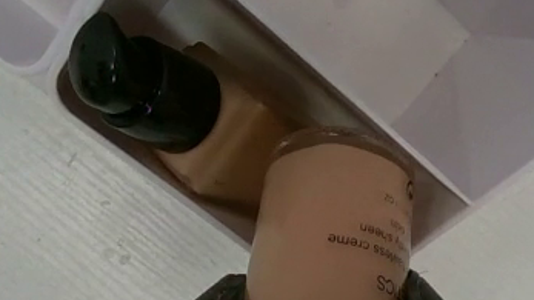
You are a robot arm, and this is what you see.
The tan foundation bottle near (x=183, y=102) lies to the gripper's left.
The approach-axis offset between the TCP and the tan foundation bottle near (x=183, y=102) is 1.0 inches.
